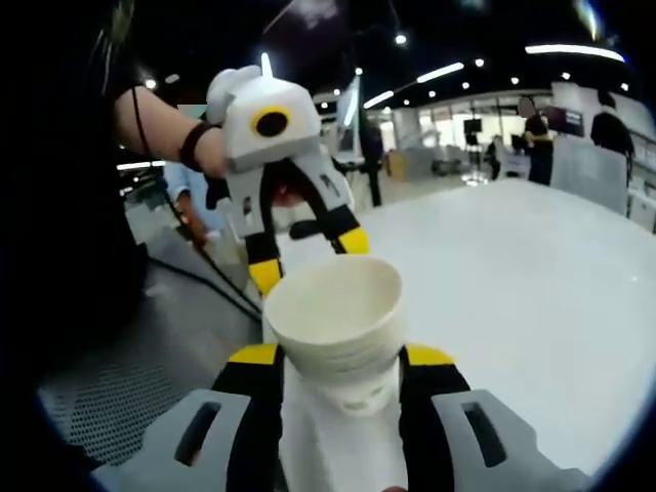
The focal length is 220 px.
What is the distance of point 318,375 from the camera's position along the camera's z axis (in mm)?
91

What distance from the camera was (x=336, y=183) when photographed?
0.166 metres

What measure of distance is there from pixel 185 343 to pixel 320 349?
0.162m

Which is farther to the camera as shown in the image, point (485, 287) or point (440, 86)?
point (440, 86)

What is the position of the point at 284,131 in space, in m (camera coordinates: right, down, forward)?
(-0.039, -0.084, 0.136)

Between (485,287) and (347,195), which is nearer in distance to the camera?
(347,195)

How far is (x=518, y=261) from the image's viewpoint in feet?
0.860

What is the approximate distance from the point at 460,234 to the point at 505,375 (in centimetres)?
31.4

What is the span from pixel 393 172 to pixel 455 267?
488.6 centimetres

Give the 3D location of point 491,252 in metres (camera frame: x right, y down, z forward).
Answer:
(0.259, 0.006, 0.305)

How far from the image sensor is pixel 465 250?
1.082 ft

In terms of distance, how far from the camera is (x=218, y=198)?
0.558ft

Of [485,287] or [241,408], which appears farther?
[485,287]

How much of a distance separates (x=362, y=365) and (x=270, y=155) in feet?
0.512

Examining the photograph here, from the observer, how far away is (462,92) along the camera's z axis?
361.0 centimetres

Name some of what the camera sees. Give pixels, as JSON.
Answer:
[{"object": "cable", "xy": [207, 282]}]

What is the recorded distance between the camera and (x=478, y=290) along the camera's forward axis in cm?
23.8

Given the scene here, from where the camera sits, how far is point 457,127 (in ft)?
13.380
